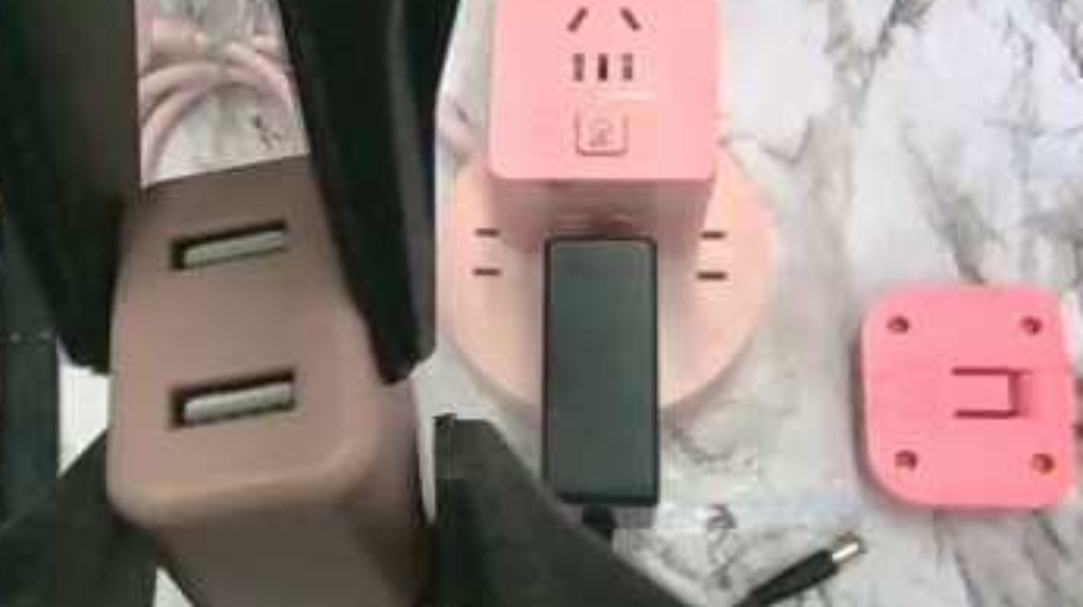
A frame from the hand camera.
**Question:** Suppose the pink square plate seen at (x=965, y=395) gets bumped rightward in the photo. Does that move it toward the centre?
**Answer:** no

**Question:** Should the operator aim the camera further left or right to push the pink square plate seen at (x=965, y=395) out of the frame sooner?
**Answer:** left

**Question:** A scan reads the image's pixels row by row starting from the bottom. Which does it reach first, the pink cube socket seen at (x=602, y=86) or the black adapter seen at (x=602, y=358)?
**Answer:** the black adapter

